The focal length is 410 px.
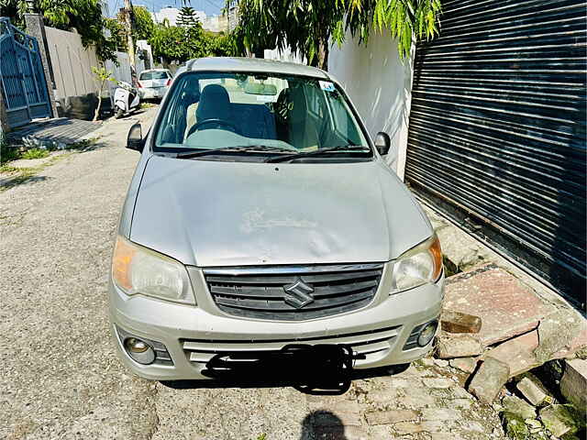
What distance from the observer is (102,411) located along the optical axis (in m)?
2.16

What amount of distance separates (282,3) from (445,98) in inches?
92.0

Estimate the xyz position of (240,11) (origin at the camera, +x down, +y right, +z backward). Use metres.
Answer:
(-3.20, -0.81, -6.23)

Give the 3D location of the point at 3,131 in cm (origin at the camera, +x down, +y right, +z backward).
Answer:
(-187, -612, -857)

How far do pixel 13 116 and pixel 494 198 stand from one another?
10.9 meters

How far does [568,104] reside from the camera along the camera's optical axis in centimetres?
290

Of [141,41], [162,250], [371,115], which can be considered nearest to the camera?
[162,250]

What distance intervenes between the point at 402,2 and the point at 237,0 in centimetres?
269

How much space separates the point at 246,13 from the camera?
588 cm

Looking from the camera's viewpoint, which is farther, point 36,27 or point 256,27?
point 36,27

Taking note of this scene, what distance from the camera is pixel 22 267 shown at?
3682 millimetres

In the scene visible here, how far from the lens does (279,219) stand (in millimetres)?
2023

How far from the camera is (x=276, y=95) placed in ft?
11.1

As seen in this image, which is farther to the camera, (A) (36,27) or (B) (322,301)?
(A) (36,27)

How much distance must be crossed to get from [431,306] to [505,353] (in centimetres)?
97

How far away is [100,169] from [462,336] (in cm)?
683

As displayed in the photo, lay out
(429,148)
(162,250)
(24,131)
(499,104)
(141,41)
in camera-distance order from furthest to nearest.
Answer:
1. (141,41)
2. (24,131)
3. (429,148)
4. (499,104)
5. (162,250)

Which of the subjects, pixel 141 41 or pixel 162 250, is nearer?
pixel 162 250

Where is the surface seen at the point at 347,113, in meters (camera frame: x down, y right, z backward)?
(-0.87, 0.44, -3.31)

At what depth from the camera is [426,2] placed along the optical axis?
4.13 meters

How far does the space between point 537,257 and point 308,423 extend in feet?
7.54

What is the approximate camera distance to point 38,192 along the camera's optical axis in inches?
236

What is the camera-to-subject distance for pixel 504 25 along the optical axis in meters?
3.59
